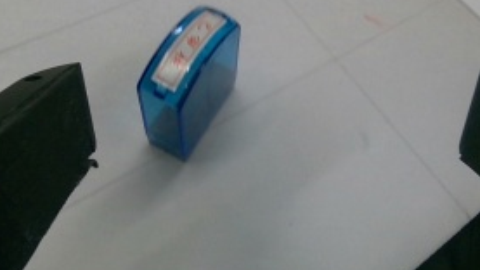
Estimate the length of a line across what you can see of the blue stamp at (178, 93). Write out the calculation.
Real span: about 6.6 cm
Edge pixels: (148, 140), (229, 16)
Span in pixels = sqrt((229 - 148)^2 + (140 - 16)^2) = 148 px
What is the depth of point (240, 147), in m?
0.184
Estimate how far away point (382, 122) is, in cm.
20.0
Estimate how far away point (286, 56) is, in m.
0.211
